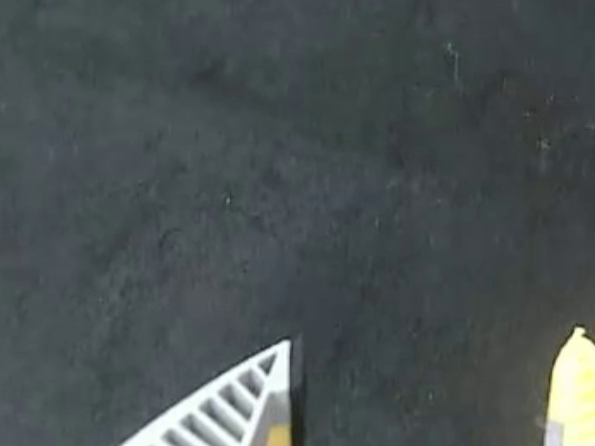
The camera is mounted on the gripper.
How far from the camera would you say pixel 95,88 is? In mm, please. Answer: I'd estimate 233 mm.
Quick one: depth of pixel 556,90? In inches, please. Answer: Pixel 556,90 sits about 9.1 in away.
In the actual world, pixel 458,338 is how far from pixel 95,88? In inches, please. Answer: It comes to 5.0 in.
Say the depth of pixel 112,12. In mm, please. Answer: 245 mm, roughly.
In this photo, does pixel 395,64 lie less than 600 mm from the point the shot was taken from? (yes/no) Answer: Yes.
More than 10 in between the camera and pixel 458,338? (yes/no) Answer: No.
